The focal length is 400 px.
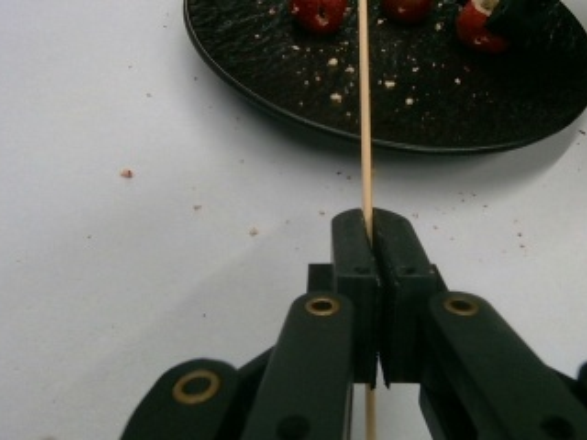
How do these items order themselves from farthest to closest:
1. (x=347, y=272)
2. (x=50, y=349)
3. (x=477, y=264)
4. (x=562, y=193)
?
1. (x=562, y=193)
2. (x=477, y=264)
3. (x=50, y=349)
4. (x=347, y=272)

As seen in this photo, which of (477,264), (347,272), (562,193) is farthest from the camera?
(562,193)

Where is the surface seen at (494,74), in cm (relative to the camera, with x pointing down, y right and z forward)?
(-7.4, 10.1, 19.3)

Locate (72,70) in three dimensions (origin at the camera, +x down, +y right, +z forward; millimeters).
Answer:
(-70, -103, 195)

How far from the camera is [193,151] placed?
168 millimetres

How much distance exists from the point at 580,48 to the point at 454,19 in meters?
0.069

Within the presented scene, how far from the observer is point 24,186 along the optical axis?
155mm

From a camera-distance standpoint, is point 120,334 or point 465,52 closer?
point 120,334

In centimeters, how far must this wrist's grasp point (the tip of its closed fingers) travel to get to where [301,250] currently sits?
3.5

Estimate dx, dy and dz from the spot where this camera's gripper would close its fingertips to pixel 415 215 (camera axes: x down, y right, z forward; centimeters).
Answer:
(-0.9, 3.0, 4.2)

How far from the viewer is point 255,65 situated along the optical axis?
0.177m

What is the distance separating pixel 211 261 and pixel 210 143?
0.056 m

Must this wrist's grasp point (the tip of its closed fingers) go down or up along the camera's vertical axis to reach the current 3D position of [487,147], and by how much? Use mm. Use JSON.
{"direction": "up", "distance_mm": 35}

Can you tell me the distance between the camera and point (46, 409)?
0.370 ft

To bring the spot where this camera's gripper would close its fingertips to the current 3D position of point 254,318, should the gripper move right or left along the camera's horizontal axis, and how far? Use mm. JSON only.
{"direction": "left", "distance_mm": 31}

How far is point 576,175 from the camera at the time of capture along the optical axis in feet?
0.559

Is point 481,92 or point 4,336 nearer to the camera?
point 4,336

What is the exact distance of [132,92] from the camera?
0.616 feet

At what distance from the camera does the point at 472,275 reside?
0.458 ft

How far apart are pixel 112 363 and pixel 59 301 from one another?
0.028 meters

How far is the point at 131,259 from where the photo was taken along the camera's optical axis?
0.139 meters

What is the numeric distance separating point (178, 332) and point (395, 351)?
0.244ft

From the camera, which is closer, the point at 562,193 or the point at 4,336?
the point at 4,336

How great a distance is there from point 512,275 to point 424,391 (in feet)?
0.287

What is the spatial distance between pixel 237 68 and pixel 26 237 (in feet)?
0.329

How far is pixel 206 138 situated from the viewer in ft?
0.567

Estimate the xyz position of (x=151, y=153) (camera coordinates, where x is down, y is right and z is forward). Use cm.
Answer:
(-2.7, -5.7, 16.7)
